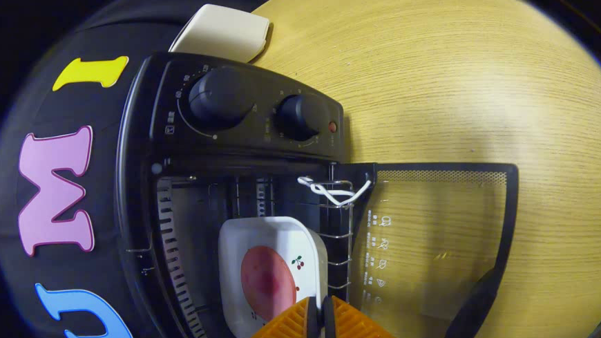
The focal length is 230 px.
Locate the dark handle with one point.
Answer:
(472, 317)

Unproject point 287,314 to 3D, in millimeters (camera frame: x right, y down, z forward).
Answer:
(-10, 95, 105)

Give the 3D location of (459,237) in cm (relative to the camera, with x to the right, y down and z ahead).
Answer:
(12.9, 5.8, 14.3)

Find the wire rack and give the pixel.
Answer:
(341, 240)

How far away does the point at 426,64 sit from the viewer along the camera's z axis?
0.567 feet

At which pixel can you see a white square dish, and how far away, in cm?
[269,237], 18.7 cm

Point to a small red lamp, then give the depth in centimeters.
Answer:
(332,126), 18.7 centimeters

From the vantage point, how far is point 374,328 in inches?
3.21

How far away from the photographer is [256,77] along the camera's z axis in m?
0.13

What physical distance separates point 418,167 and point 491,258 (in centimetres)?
10.9

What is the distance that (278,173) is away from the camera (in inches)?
6.01

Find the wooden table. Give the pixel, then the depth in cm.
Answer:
[462,74], 14.9 cm

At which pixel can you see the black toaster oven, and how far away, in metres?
(234,109), 0.112 metres

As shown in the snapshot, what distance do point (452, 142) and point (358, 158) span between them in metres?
0.09

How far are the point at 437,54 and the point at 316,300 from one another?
26.4cm

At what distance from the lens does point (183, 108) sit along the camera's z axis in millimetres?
102

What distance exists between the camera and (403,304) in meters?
0.17

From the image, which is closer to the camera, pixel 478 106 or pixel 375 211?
pixel 478 106

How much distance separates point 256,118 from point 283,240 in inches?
4.33

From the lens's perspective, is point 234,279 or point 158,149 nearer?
point 158,149

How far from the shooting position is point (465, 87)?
0.487ft

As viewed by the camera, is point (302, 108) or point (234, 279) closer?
point (302, 108)

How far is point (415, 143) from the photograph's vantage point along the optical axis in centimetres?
18.2
